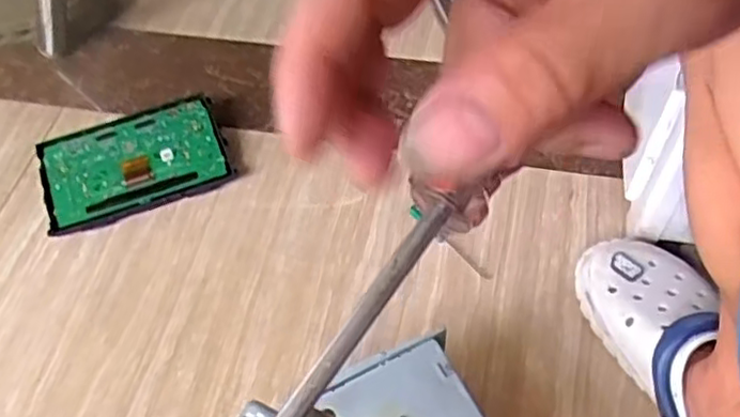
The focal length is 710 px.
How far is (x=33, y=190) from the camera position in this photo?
0.764 metres

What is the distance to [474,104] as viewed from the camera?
15.0 cm

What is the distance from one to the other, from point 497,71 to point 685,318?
509 millimetres

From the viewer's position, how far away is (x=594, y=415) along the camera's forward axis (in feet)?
2.095

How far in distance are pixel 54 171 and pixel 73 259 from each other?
0.099 metres

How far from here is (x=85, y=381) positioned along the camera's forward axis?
666mm

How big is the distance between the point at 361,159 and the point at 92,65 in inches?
30.53

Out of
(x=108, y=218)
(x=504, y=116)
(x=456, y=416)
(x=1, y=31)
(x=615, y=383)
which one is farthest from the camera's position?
(x=1, y=31)

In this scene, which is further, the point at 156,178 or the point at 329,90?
the point at 156,178

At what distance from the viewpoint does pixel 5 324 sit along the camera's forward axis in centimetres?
69.4

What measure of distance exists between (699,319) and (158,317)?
0.488 m

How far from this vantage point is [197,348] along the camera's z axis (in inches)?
26.63

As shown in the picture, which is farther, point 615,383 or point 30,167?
point 30,167

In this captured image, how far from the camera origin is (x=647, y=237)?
681mm

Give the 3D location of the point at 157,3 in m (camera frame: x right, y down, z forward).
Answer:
(-0.266, -0.257, 0.884)

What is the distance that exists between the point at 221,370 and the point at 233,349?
23 millimetres

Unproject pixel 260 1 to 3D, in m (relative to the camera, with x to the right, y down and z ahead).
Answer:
(-0.138, -0.260, 0.885)

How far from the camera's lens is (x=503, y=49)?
14.6 cm

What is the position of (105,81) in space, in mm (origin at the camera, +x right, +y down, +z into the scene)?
(-320, -153, 852)

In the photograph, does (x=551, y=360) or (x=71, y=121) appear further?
(x=71, y=121)

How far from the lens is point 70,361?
672 millimetres

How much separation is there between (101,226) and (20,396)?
182mm

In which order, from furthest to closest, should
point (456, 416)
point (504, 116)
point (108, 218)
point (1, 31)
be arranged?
1. point (1, 31)
2. point (108, 218)
3. point (456, 416)
4. point (504, 116)
